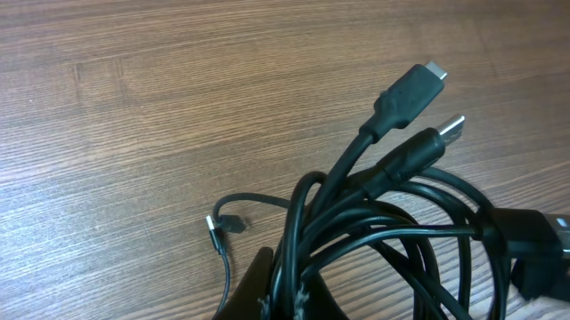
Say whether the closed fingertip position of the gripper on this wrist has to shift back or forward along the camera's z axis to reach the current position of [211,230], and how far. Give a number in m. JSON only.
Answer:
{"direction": "forward", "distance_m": 0.154}

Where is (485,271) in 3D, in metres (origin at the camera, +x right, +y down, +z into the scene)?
(0.212, 0.117, 0.303)

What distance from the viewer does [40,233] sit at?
0.731 feet

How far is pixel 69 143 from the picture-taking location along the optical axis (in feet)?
0.796

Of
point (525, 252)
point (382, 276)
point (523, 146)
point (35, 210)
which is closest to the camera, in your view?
point (525, 252)

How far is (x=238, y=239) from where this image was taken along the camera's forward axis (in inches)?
10.03

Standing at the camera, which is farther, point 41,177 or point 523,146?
point 523,146

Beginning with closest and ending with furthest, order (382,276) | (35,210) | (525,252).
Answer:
(525,252) < (35,210) < (382,276)

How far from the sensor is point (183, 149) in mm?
262

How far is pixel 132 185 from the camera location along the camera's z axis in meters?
0.246

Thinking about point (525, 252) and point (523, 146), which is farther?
point (523, 146)

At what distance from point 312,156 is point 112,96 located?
19.3 centimetres

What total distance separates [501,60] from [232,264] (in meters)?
0.425

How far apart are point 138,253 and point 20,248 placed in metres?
0.084

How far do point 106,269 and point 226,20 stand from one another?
260 millimetres

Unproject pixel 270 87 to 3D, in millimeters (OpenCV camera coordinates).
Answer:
(-16, -75, 297)

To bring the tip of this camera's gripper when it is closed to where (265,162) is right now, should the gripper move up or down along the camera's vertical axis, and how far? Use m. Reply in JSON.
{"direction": "up", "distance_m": 0.032}

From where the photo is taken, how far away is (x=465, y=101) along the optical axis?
351 mm

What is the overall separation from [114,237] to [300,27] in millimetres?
279

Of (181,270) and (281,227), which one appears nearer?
(181,270)

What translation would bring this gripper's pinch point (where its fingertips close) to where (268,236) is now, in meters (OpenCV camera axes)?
(-0.015, 0.034, 0.166)

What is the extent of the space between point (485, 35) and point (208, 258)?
44.5 cm

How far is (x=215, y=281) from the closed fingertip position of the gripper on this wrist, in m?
0.173

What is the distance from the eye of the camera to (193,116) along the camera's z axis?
272mm

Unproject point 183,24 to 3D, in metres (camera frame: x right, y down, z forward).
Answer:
(-0.103, -0.139, 0.292)

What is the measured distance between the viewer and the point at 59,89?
0.251m

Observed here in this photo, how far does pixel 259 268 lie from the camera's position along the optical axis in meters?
0.076
